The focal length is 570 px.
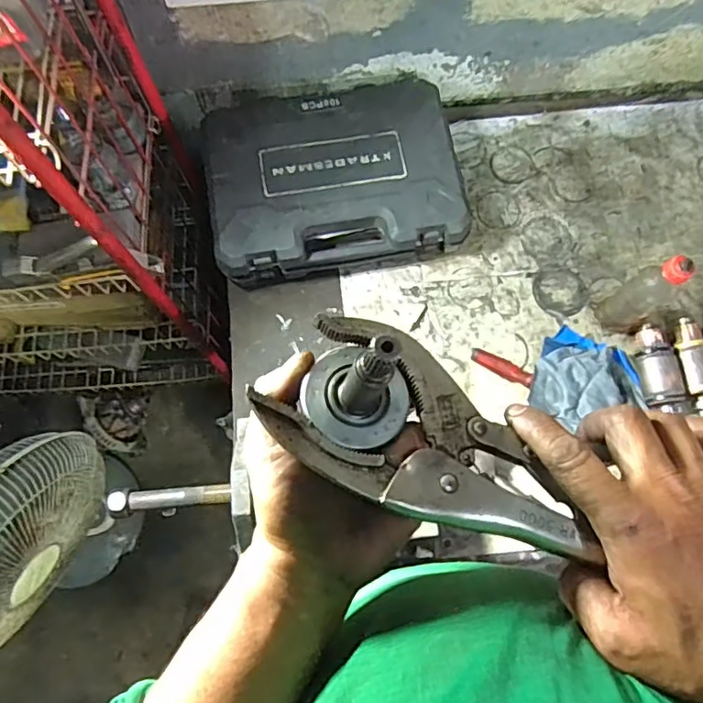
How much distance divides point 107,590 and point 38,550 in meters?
0.482

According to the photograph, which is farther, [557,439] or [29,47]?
[29,47]

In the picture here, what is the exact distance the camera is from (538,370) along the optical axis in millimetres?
823

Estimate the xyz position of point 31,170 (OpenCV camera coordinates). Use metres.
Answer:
(-0.287, -0.163, 0.504)

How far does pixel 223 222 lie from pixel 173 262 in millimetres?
271

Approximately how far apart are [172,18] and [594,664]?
85.3 centimetres

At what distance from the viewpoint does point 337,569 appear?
30.0 cm

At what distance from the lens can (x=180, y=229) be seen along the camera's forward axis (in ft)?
3.376

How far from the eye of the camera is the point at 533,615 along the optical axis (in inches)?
11.36

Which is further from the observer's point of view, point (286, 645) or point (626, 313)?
point (626, 313)

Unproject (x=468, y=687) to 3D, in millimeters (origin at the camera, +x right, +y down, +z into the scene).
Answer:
(50, 142, 242)

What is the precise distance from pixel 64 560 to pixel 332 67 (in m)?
0.928

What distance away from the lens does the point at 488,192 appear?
3.015 ft

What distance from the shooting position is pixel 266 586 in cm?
29.5

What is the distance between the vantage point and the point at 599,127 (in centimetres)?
94.5

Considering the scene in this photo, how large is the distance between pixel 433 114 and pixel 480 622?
2.501ft

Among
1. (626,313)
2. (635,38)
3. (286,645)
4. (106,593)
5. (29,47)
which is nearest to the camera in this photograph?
(286,645)

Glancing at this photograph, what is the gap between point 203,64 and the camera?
85.2 cm

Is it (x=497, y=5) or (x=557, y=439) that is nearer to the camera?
(x=557, y=439)

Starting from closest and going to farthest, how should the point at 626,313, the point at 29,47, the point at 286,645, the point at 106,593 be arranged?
the point at 286,645 → the point at 29,47 → the point at 626,313 → the point at 106,593

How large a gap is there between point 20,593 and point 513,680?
0.885 metres

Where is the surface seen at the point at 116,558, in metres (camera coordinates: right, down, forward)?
(-0.527, 0.465, 1.278)

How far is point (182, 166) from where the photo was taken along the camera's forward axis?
0.980 metres
